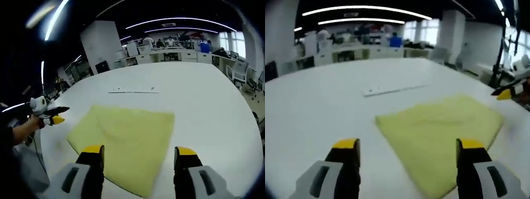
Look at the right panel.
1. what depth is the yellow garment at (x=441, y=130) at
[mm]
230 mm
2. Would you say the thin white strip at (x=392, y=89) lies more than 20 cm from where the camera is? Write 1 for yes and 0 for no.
1
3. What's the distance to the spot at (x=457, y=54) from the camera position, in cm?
359.1 cm
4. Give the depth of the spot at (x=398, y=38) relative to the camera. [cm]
230.1 cm
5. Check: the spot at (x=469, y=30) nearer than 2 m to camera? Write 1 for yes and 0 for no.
0
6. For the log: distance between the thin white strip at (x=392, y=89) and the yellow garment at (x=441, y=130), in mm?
235 mm
